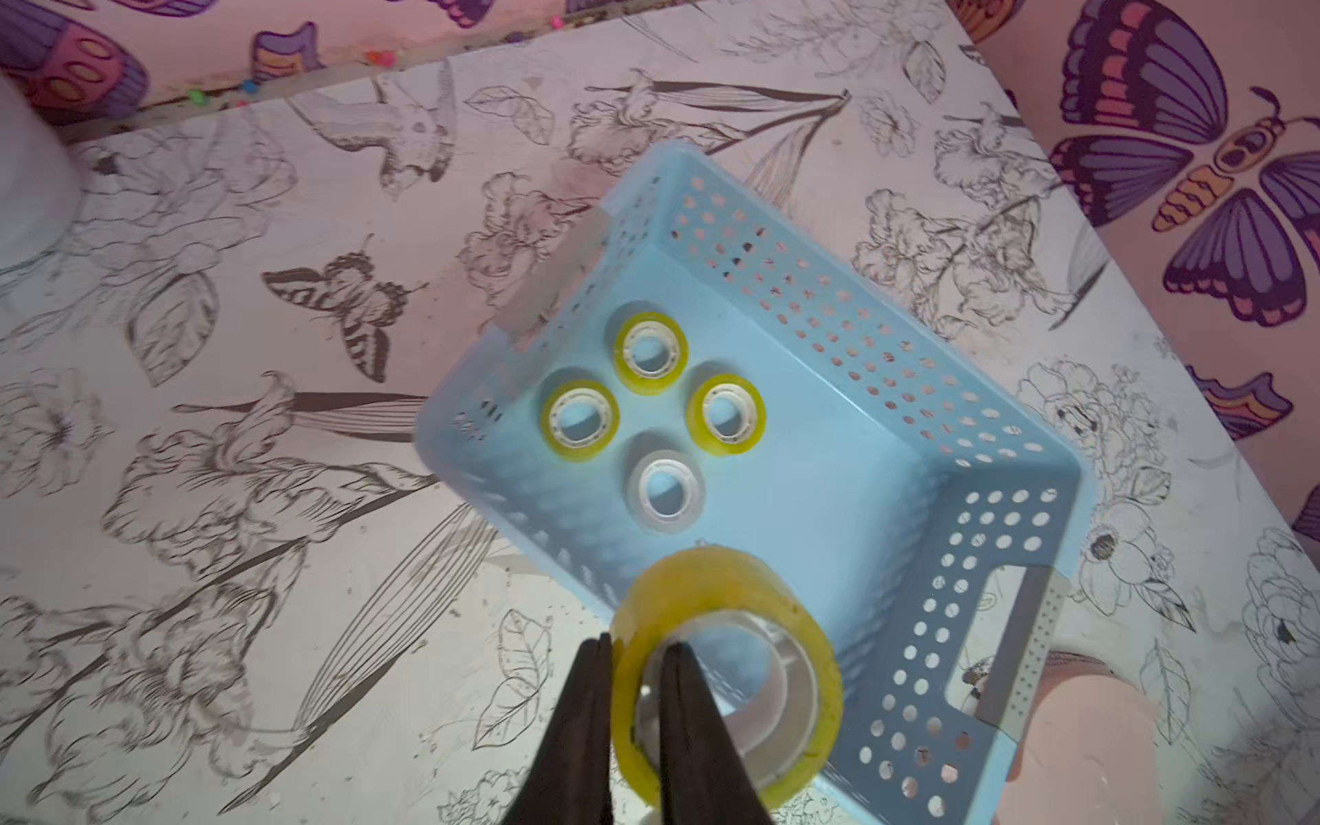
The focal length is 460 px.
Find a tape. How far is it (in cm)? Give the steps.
Position in the image: (726, 408)
Edge pixels: (686, 422), (764, 407)
Size in the image = √((764 − 686)² + (422 − 407)²) = 79 px
Actual size ≈ 5.2 cm
Distance = focal length × actual size / size in the image = 460 × 5.2 / 79 = 30.3 cm
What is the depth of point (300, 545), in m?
0.256
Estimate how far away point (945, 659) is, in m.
0.258
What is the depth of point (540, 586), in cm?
27.0
